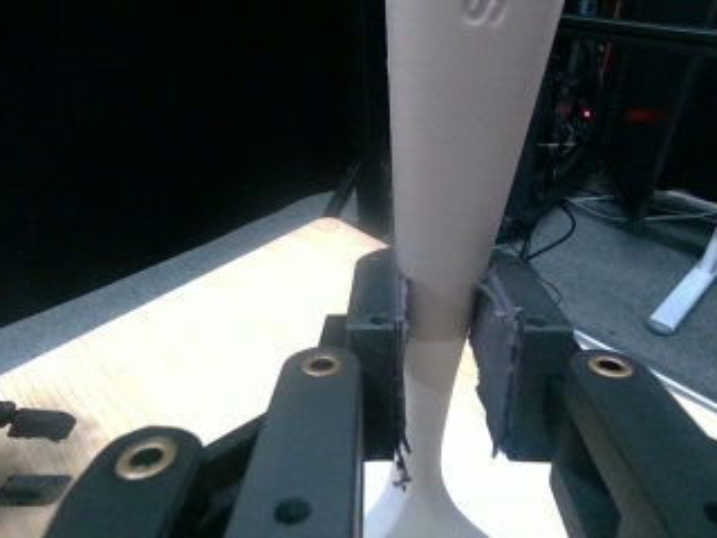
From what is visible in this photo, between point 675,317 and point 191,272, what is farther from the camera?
point 191,272

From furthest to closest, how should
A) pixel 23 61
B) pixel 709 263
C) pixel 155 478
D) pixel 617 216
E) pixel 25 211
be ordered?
pixel 617 216
pixel 709 263
pixel 25 211
pixel 23 61
pixel 155 478

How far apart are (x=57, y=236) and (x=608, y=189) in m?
1.88

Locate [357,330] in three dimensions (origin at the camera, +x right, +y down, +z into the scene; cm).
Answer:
(0.0, 0.9, 7.4)

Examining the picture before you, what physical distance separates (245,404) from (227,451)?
403mm

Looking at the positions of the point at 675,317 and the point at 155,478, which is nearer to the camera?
the point at 155,478

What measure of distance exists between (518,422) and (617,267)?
65.34 inches

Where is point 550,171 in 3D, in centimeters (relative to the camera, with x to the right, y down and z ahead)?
(70.0, -35.6, 173.3)

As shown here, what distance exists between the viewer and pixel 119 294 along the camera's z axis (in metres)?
1.48

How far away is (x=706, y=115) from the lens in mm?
1600

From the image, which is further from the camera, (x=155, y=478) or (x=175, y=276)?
(x=175, y=276)

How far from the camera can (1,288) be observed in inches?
47.73

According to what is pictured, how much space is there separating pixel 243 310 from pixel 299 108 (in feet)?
3.56

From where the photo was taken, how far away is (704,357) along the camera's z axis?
120.0 cm

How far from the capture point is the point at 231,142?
1409 mm

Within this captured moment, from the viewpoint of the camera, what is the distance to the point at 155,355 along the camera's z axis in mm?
504

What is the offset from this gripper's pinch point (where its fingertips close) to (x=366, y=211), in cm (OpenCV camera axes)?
(1.3, -19.8, 153.0)

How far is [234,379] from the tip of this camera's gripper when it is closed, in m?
0.40

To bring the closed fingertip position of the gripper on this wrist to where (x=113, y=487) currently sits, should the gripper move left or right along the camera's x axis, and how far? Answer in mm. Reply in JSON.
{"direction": "left", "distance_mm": 42}

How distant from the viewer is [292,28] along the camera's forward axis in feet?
4.48

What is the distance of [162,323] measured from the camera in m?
0.54

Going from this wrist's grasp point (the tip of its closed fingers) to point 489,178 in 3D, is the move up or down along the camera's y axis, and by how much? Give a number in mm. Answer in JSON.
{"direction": "up", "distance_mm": 20}

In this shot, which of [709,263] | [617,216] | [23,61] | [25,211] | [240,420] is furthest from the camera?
[617,216]

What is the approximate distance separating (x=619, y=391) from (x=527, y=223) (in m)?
1.74

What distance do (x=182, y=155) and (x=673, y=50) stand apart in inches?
45.51

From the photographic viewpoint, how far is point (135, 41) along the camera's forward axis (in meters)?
1.15

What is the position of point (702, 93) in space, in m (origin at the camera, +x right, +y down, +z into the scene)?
(1.173, -0.601, 1.576)
